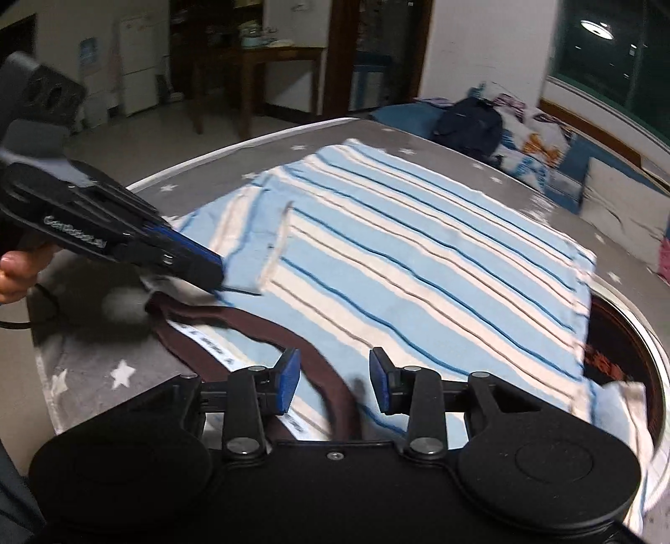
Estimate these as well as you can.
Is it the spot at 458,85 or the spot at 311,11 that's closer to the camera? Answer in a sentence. Checking the spot at 458,85 against the spot at 311,11, the one with less depth is the spot at 458,85.
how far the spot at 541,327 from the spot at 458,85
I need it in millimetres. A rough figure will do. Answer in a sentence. Measured in 3D, the distance from the spot at 541,327 to the spot at 458,85 is 1965mm.
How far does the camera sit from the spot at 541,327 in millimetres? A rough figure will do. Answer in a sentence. Measured from the camera, the spot at 541,327 is 233mm away.
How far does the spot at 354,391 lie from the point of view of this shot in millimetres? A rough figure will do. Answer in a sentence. The depth of the spot at 354,391 is 182mm.
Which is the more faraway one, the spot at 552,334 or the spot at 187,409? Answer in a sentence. Looking at the spot at 552,334 and the spot at 187,409, the one further back is the spot at 552,334.
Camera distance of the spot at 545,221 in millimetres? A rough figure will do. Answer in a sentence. The spot at 545,221 lies at roughly 390mm from the camera.
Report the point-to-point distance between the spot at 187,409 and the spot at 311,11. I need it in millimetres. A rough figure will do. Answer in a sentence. The straight-line distance between the spot at 187,409 and the spot at 311,11 is 2854mm.
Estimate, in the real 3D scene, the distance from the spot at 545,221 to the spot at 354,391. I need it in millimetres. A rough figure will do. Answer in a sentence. The Euclidean distance from the spot at 545,221 to the spot at 354,391 measures 402mm.
